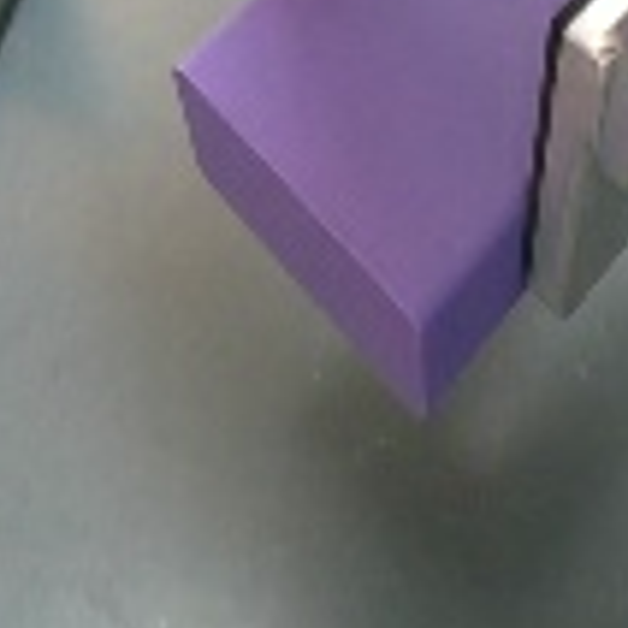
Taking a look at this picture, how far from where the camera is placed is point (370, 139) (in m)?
0.133

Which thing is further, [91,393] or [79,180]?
[79,180]

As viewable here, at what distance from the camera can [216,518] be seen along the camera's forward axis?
0.642 feet

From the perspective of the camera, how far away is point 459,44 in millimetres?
138

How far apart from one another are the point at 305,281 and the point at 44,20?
0.483 ft

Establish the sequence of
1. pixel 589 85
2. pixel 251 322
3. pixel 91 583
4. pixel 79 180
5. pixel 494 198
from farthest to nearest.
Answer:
pixel 79 180, pixel 251 322, pixel 91 583, pixel 494 198, pixel 589 85

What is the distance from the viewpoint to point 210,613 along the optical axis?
18.8cm

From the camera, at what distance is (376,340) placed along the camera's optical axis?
0.134m

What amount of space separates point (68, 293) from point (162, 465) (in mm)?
43

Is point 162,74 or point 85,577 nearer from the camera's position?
point 85,577

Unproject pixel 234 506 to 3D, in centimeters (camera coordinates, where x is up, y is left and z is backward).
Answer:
(-3.0, 1.6, -19.7)

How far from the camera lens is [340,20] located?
0.143 meters

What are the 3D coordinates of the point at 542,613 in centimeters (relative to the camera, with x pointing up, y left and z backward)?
(-4.5, -4.6, -18.2)

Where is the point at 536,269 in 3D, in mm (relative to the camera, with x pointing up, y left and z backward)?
(5, -33, -135)

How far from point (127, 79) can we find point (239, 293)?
0.202 ft

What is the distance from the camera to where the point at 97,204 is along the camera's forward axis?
23.2cm

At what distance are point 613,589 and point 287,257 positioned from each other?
0.088 meters

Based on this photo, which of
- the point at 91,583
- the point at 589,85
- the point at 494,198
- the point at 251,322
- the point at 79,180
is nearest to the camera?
the point at 589,85

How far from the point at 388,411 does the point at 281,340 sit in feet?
0.091

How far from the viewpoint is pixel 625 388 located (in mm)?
200

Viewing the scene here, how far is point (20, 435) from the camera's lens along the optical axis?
20.8 centimetres

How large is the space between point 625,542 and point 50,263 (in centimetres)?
14.0

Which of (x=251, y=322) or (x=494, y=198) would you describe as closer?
(x=494, y=198)
